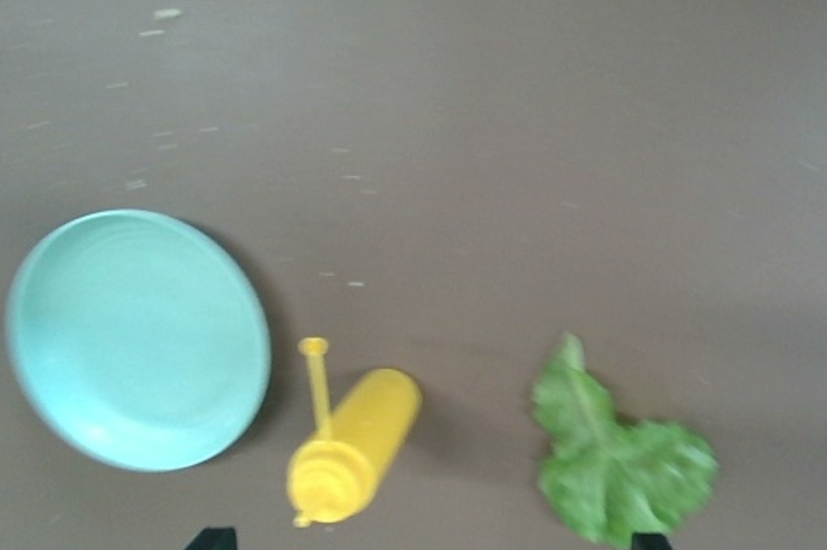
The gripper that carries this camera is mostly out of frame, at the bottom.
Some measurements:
To be in line with the round mint-green plate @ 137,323, the fingertips should slide 9.9 in to the left.
The yellow plastic squeeze bottle lies roughly 8.2 in from the fingertips.
From the end effector fingertips to the leaf @ 615,481 it is 13.8 in.
Along the tool axis, the round mint-green plate sits beyond the tool tip by 13.8 in.
